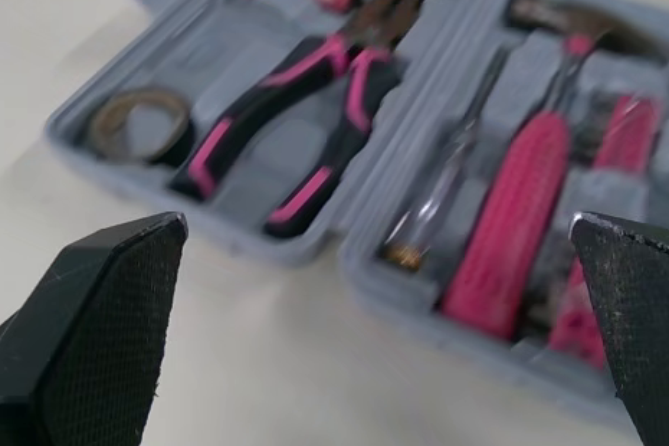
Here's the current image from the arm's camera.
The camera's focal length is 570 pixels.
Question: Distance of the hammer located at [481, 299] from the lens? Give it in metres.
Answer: 0.183 m.

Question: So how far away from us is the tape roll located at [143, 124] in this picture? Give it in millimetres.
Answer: 235 mm.

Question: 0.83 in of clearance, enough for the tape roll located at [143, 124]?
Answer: No.

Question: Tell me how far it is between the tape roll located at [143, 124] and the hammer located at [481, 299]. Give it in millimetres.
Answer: 151 mm.

